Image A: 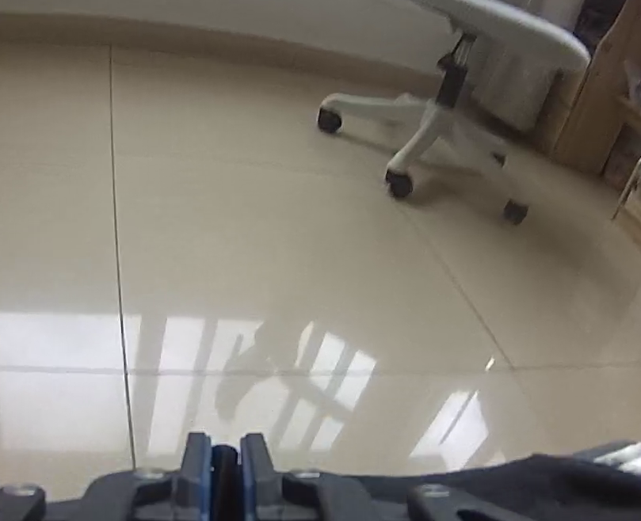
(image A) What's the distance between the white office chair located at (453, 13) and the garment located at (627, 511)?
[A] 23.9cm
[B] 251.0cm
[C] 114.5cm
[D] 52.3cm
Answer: [C] 114.5cm
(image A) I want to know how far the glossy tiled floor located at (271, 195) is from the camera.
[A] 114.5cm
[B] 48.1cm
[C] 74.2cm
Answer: [A] 114.5cm
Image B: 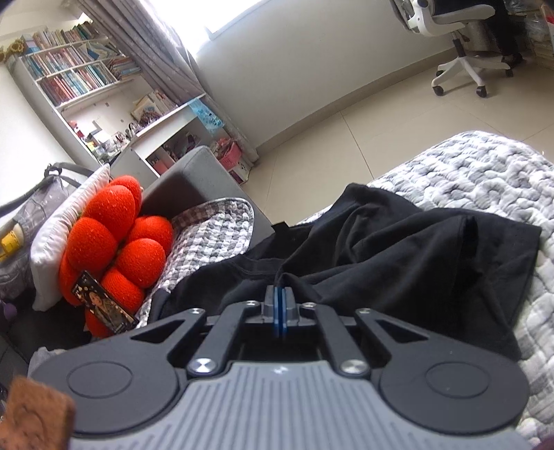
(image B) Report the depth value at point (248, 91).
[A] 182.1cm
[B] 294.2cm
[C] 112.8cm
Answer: [A] 182.1cm
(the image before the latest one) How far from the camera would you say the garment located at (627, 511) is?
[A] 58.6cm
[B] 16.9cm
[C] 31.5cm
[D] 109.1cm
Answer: [B] 16.9cm
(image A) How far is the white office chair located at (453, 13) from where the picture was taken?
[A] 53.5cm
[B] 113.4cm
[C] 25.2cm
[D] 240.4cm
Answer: [B] 113.4cm
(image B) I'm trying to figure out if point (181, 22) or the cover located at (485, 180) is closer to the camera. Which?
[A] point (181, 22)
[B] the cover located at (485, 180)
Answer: [B] the cover located at (485, 180)
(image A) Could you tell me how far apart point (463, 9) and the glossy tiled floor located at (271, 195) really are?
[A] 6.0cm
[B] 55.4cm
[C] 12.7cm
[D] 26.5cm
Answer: [B] 55.4cm
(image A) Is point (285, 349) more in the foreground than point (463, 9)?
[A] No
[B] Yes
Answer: [B] Yes
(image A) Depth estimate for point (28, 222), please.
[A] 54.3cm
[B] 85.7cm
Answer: [B] 85.7cm
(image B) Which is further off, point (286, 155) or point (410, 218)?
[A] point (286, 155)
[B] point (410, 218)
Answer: [A] point (286, 155)
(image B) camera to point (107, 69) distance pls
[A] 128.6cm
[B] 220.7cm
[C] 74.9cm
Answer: [A] 128.6cm
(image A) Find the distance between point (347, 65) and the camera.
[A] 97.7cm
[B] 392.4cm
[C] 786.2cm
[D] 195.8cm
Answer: [D] 195.8cm
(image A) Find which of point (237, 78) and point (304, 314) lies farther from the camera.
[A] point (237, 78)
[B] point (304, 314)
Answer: [A] point (237, 78)
